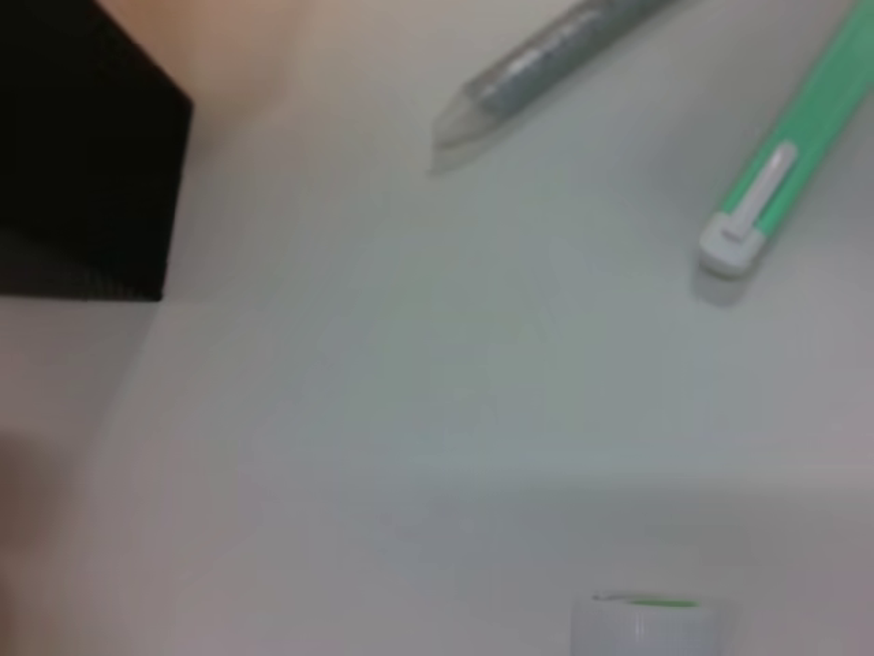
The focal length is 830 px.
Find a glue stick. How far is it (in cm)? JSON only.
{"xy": [647, 629], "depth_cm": 21.5}
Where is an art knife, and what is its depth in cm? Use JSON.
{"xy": [792, 164], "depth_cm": 22.9}
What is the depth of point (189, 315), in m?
0.269
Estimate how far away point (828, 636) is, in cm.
21.0
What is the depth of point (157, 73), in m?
0.255
